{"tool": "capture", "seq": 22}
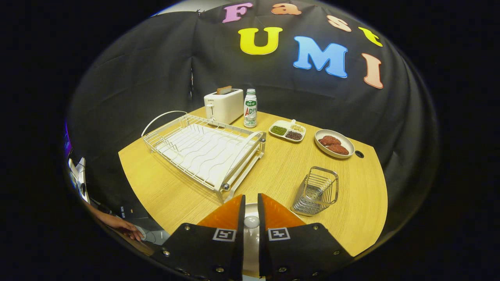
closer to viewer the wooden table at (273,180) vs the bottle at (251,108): The wooden table.
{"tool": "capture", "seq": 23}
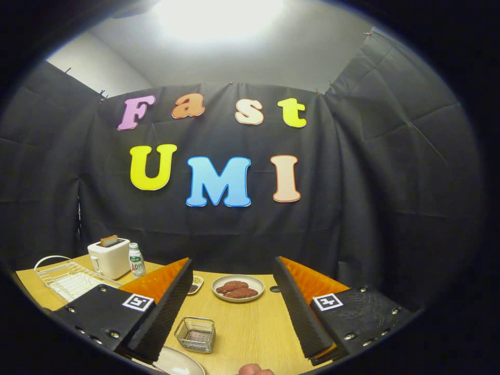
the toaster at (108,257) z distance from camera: 16.5 in.
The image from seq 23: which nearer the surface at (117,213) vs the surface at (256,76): The surface at (117,213).
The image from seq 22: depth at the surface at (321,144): 18.1 in.
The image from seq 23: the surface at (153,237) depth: 31.6 in.
